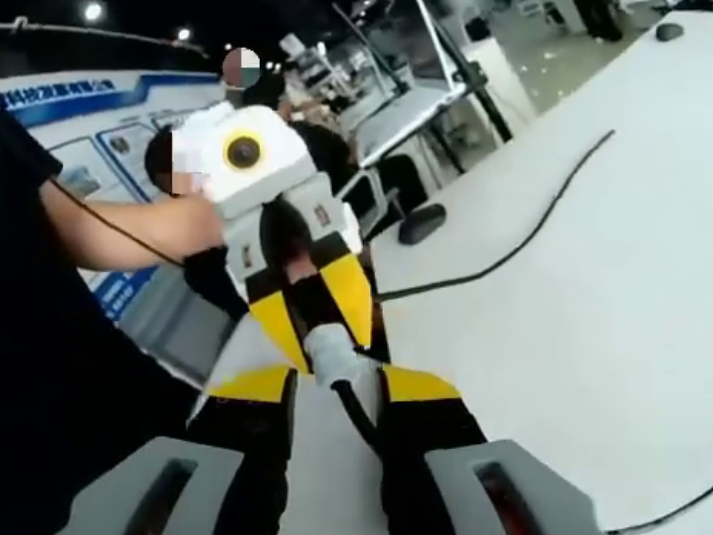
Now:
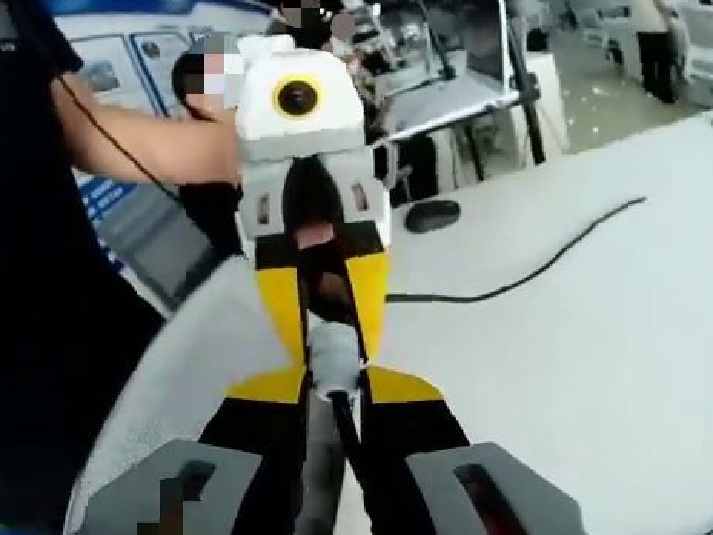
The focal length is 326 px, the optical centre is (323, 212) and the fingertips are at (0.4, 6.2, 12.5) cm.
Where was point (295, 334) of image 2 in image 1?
[295, 347]
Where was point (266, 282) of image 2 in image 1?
[261, 313]
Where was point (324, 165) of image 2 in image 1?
[288, 200]
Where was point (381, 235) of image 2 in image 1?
[347, 240]
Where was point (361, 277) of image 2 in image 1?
[337, 279]
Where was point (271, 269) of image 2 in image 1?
[261, 300]
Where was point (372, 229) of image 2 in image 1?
[337, 238]
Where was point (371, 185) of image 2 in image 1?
[330, 203]
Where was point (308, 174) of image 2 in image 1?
[275, 213]
